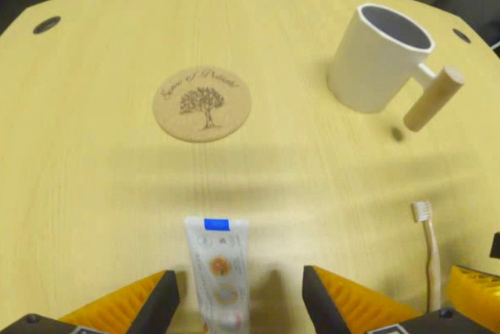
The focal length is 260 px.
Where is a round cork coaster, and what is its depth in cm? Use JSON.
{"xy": [203, 100], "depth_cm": 25.7}
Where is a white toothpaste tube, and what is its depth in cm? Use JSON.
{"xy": [217, 236], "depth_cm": 19.0}
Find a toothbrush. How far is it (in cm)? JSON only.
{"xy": [422, 207], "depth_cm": 21.3}
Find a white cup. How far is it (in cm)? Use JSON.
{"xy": [385, 48], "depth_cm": 18.9}
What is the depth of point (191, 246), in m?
0.18
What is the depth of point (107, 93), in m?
0.27
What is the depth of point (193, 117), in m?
0.25
